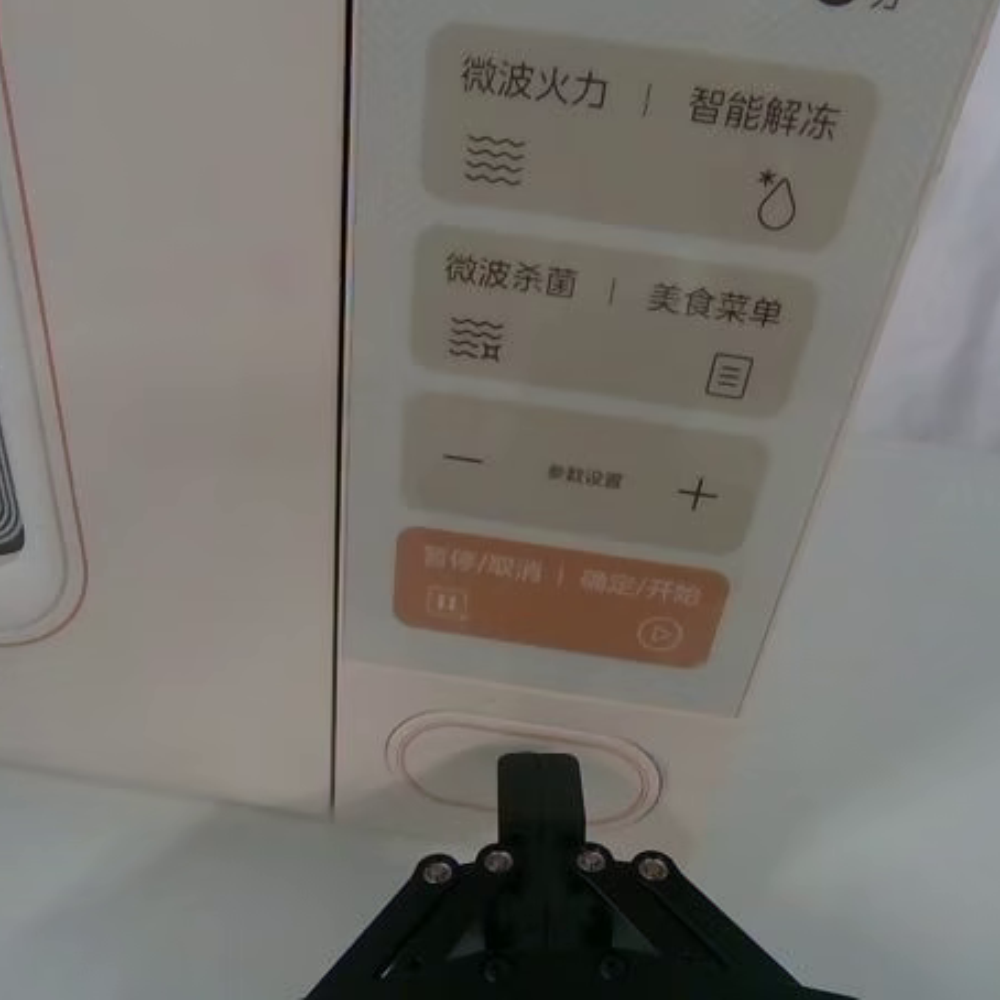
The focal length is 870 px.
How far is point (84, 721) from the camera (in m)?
0.19
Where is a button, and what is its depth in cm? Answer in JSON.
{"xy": [600, 476], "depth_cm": 14.1}
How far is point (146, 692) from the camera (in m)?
0.18
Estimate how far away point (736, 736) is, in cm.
16.9
